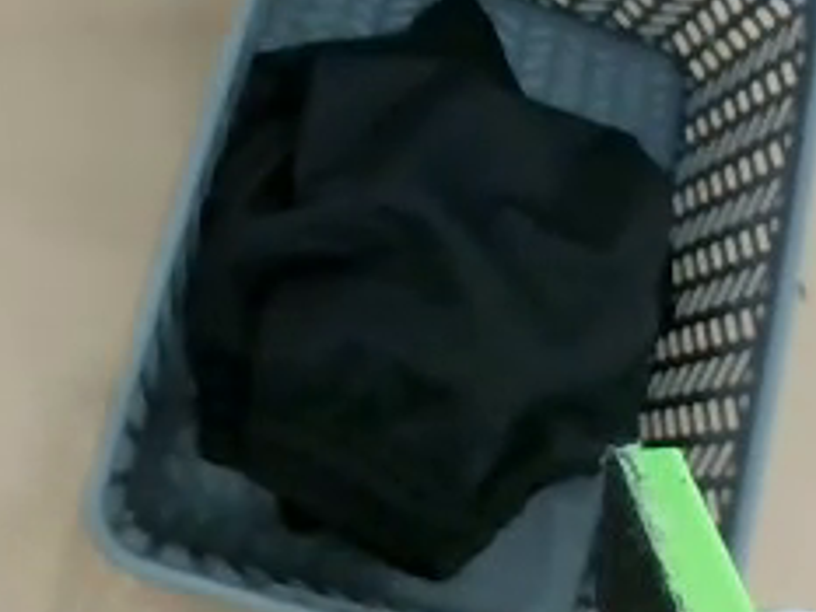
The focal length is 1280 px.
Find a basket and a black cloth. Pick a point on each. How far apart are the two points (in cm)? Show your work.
Basket: pixel (656, 8), depth ~ 55.7 cm
Black cloth: pixel (429, 267), depth ~ 40.5 cm
Offset across the image ~ 15.9 cm
Depth offset = 55.7 - 40.5 = 15.2 cm
Total distance = sqrt(offset across the image**2 + depth offset**2) = sqrt(15.9**2 + 15.2**2) = 22.0 cm
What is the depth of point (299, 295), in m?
0.420
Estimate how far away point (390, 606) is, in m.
0.505
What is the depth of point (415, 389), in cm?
39.9
